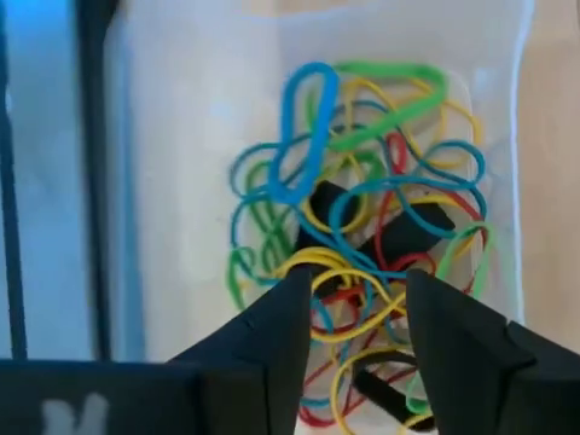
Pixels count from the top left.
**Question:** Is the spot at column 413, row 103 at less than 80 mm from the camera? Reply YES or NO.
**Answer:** NO

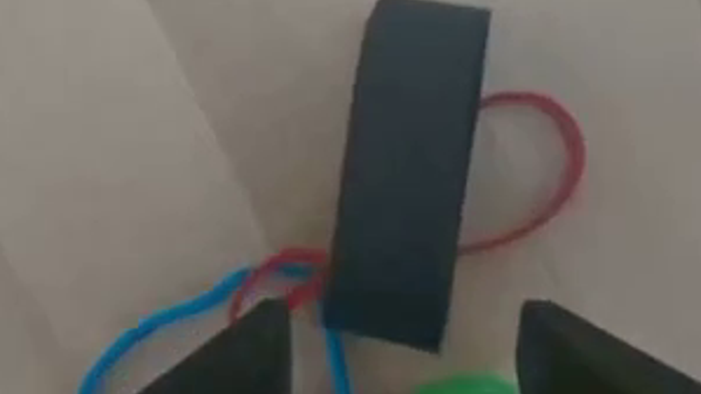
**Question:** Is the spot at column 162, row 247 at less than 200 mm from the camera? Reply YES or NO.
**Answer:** YES

